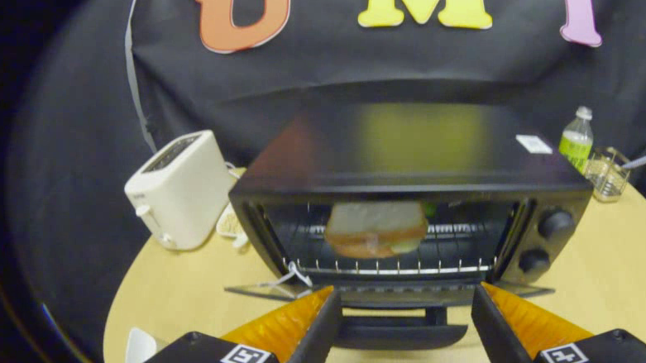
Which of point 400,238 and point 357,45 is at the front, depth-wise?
point 400,238
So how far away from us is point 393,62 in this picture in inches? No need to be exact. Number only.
24
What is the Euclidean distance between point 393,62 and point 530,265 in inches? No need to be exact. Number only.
24
